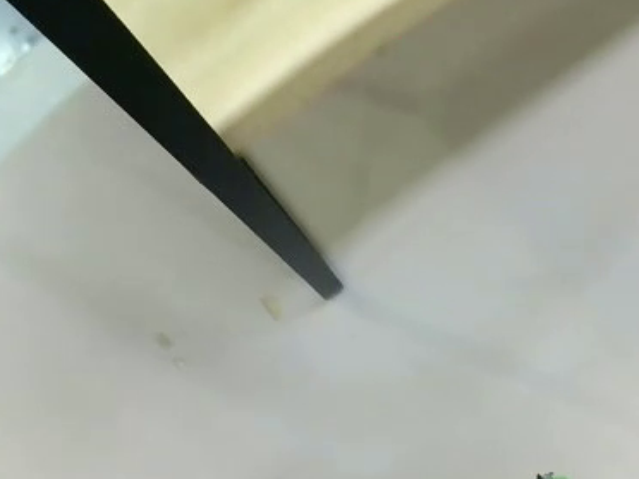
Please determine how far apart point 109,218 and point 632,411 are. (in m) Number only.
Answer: 0.29
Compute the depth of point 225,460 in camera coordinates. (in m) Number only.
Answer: 0.28
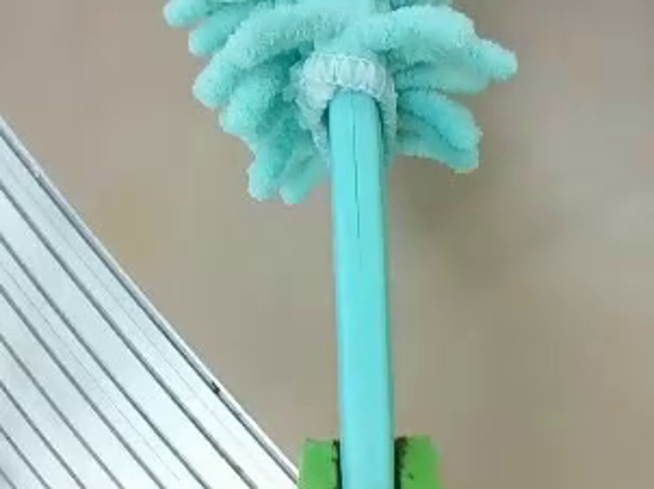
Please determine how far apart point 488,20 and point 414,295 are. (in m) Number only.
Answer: 0.14
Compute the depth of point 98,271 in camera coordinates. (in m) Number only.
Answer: 0.57
